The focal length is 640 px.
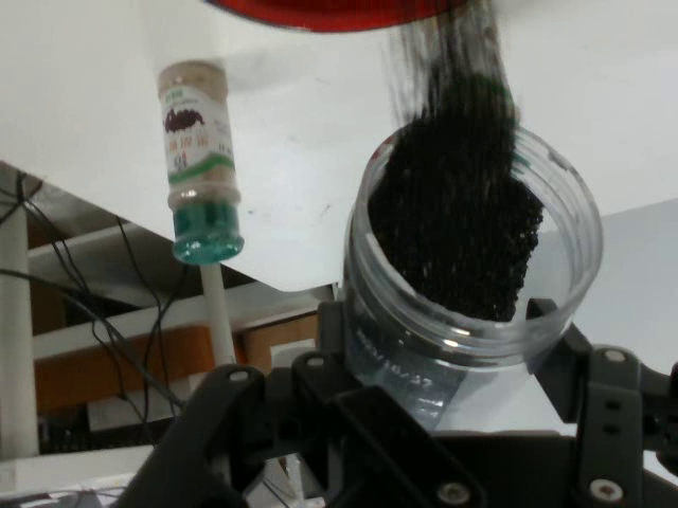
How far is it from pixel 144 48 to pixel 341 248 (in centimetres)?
40.7

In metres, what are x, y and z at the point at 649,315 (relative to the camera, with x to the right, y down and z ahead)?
(0.441, 0.089, 0.921)

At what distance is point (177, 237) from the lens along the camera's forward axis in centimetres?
32.9

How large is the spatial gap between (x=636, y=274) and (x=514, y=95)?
0.588m

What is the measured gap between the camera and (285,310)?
1.341 m

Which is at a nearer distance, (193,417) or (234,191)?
(193,417)

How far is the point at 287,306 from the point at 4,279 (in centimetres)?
62.5

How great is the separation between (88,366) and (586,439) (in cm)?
142.6

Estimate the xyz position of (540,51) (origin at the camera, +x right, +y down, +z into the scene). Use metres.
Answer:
(0.123, -0.125, 0.398)

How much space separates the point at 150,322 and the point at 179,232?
1.030 meters

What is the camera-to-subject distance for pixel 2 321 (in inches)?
30.83

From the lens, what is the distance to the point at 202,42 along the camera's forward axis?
0.334 meters

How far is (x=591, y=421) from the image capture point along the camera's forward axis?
11.4 cm

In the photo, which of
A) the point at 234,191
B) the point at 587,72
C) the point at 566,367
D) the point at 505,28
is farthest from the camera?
the point at 587,72

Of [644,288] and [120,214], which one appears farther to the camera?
[644,288]

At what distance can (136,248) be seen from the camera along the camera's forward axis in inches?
56.62

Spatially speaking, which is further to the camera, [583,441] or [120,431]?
[120,431]

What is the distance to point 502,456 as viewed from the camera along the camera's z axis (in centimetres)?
11.1

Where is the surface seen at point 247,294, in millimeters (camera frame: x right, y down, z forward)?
(-188, 84, 1293)

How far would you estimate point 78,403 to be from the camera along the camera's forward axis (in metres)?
1.398

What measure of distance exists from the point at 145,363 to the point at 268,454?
123.8 cm

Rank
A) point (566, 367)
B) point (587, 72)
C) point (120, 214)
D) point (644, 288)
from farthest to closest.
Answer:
1. point (644, 288)
2. point (120, 214)
3. point (587, 72)
4. point (566, 367)

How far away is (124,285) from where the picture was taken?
1.681 meters
